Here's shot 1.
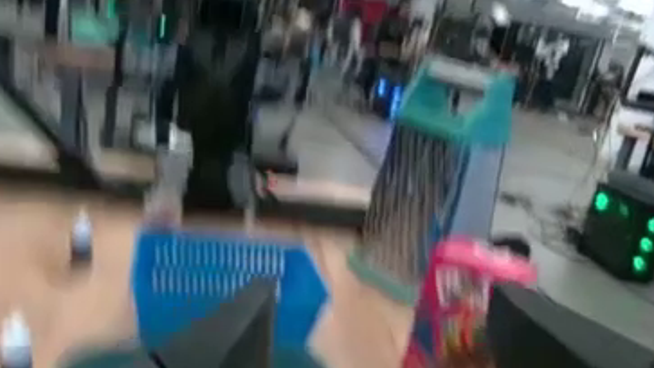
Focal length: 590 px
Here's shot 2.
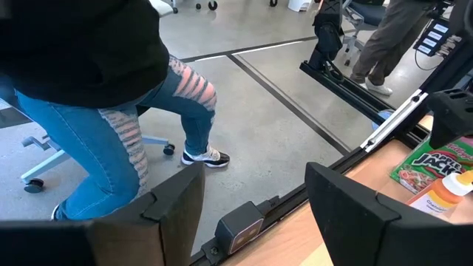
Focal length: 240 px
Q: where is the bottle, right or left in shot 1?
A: left
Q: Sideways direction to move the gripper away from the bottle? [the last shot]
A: left
